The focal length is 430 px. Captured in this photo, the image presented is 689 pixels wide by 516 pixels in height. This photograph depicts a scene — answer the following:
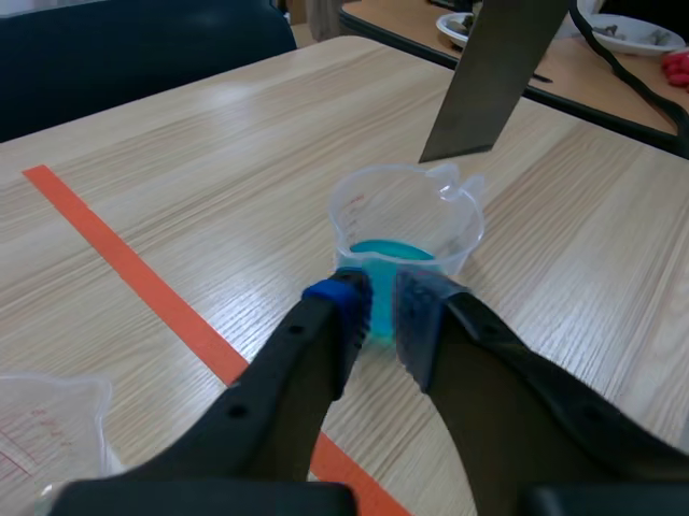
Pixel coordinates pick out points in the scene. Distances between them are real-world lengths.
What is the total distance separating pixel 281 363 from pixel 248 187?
0.340 meters

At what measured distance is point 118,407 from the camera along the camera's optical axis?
245mm

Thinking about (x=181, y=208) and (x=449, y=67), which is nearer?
(x=181, y=208)

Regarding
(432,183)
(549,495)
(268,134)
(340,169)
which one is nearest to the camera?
(549,495)

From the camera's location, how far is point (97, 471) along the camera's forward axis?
221 millimetres

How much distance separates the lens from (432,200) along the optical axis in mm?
295

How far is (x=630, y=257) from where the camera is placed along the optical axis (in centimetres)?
36.6

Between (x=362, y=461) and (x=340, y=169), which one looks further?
(x=340, y=169)

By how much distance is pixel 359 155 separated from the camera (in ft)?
1.469

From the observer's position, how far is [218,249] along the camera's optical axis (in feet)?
1.111

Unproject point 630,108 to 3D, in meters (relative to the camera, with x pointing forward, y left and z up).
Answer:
(0.577, -0.389, 0.219)

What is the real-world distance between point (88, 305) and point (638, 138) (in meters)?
0.633

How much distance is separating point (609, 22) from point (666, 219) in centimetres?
64.9

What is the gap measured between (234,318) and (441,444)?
15.7 cm

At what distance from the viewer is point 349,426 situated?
0.809 feet

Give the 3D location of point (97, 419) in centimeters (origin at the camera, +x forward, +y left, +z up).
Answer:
(24.0, 14.3, -8.8)

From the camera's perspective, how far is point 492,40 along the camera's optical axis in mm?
154

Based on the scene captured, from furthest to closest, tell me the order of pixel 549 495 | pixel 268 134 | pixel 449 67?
pixel 449 67 > pixel 268 134 > pixel 549 495

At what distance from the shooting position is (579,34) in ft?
2.582

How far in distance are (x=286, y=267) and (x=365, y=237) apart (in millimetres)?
66

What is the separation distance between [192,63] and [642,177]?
56.6 centimetres

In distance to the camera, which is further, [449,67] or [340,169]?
[449,67]

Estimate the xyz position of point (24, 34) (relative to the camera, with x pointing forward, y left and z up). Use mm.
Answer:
(455, 351, 252)
